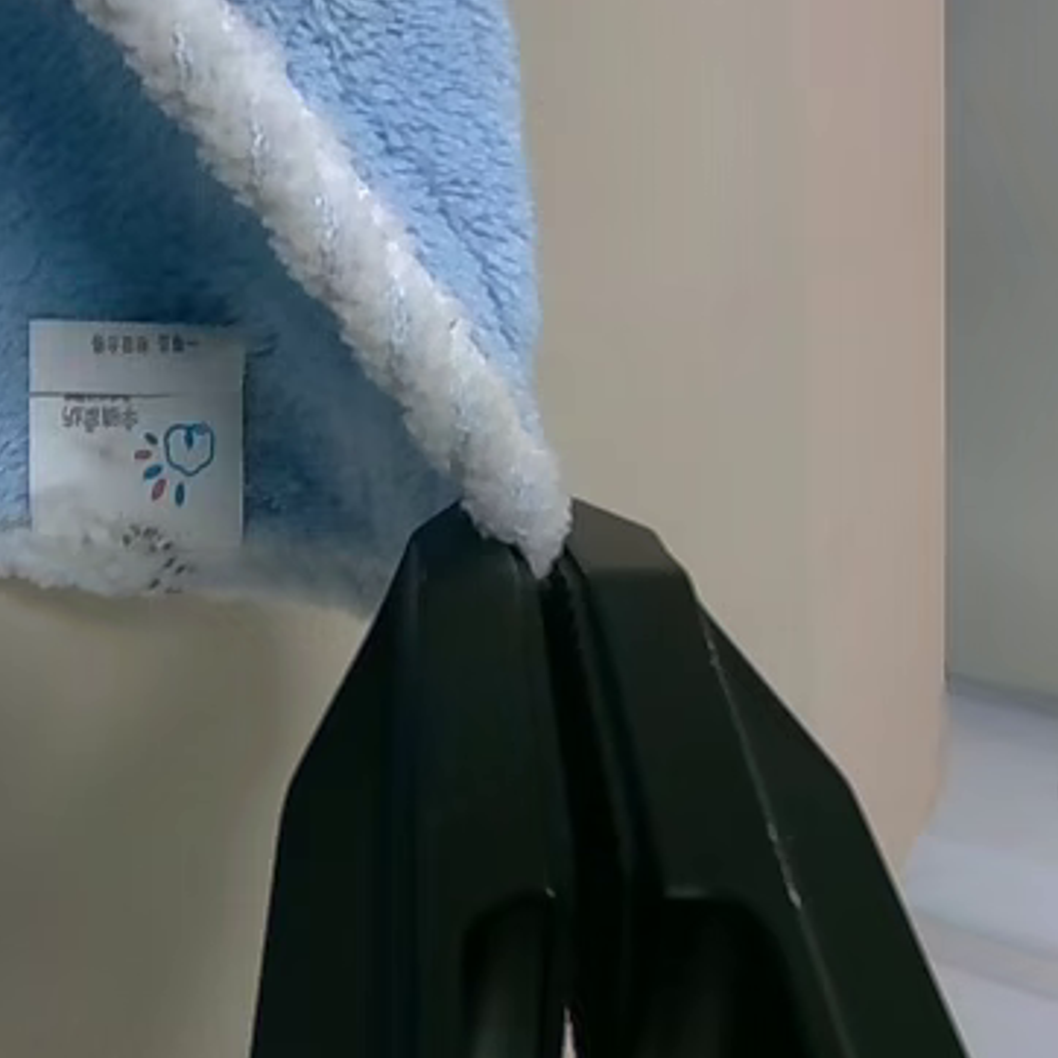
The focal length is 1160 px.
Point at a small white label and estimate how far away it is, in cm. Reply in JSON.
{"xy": [135, 425], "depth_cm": 11.4}
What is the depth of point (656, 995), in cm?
6.0
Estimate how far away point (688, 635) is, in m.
0.071
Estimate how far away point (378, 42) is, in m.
0.105
